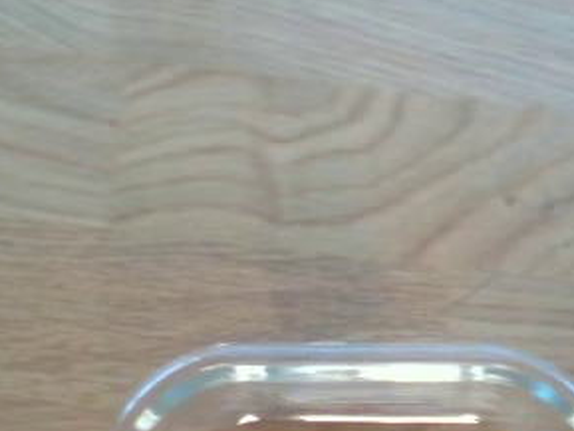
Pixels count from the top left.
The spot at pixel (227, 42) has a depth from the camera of 35.4 centimetres.
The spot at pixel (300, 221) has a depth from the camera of 34.7 centimetres.
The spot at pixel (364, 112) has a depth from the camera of 35.0 centimetres.
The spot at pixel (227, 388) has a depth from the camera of 34.3 centimetres.
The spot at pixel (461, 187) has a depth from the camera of 34.6 centimetres.
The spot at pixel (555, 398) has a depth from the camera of 33.9 centimetres.
